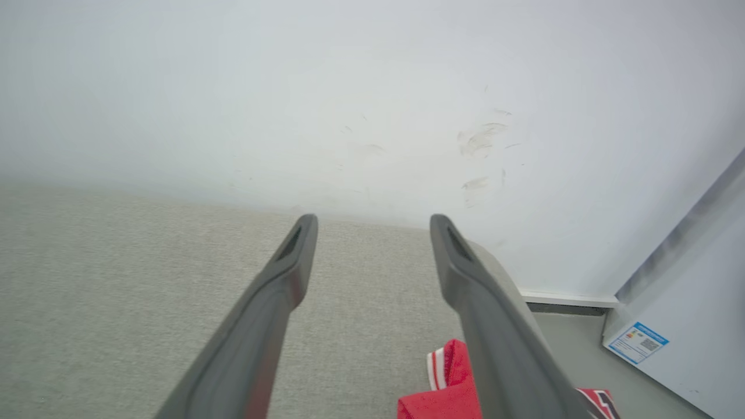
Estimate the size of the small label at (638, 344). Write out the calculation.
Physical span ~ 8.2 cm
Edges: (627, 330), (648, 356)
Span in the image = sqrt((648 - 627)**2 + (356 - 330)**2) = 33 px
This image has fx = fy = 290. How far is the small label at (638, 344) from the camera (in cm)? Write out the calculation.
Distance from the camera = focal length * physical span / span in the image = 290 * 8.2 / 33 = 72.1 cm
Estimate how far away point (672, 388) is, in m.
0.64
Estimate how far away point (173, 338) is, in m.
0.24
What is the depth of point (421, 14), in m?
0.41
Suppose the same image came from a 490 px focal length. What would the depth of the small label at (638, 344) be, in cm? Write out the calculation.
Distance from the camera = focal length * physical span / span in the image = 490 * 8.2 / 33 = 121.8 cm
